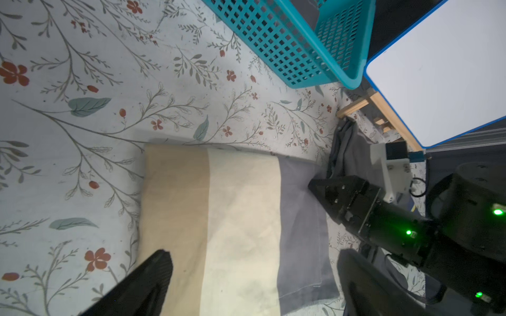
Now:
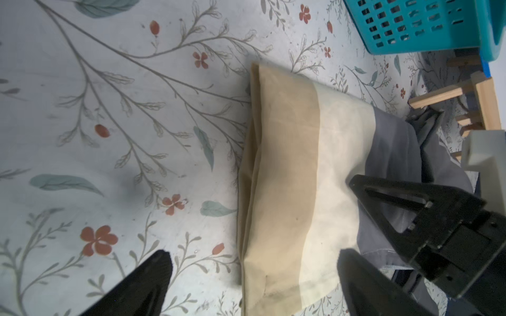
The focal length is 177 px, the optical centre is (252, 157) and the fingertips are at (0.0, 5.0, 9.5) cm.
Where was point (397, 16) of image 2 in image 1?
[294, 66]
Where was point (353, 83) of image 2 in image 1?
[281, 112]
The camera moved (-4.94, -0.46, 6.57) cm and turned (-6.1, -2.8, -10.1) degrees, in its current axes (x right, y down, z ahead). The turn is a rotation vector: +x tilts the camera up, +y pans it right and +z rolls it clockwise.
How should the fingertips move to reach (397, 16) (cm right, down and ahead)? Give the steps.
Same point in image 1: (294, 66)
Lens distortion: small
With the camera's turn undone = (294, 66) rotated by (6.1, 2.8, 10.1) degrees = (324, 50)
Shift in x = 324 - 397 = -73 px
Pixels from centre = 324 - 252 = 72 px
Depth = (focal length × move right - pixels from centre × move ahead) / shift = (177 × (-4.94) - 72 × 6.57) / (-73) = (-874.38 - 473.04) / (-73) = -1347.42 / (-73) = 18.5 cm
Right of the camera ≈ 15.2 cm
Down from the camera ≈ -13.8 cm
Offset = (right, down, depth) - fingertips = (15.2, -13.8, 18.5) - (0.0, 5.0, 9.5) = (15.2, -18.8, 9.0) cm
Between the fingers? no
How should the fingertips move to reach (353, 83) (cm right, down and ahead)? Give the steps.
Same point in image 1: (281, 112)
Lens distortion: small
With the camera's turn undone = (281, 112) rotated by (6.1, 2.8, 10.1) degrees = (301, 98)
Shift in x = 301 - 353 = -52 px
Pixels from centre = 301 - 252 = 49 px
Depth = (focal length × move right - pixels from centre × move ahead) / shift = (177 × (-4.94) - 49 × 6.57) / (-52) = (-874.38 - 321.93) / (-52) = -1196.31 / (-52) = 23.0 cm
Right of the camera ≈ 13.1 cm
Down from the camera ≈ -9.0 cm
Offset = (right, down, depth) - fingertips = (13.1, -9.0, 23.0) - (0.0, 5.0, 9.5) = (13.1, -14.0, 13.5) cm
Between the fingers? no
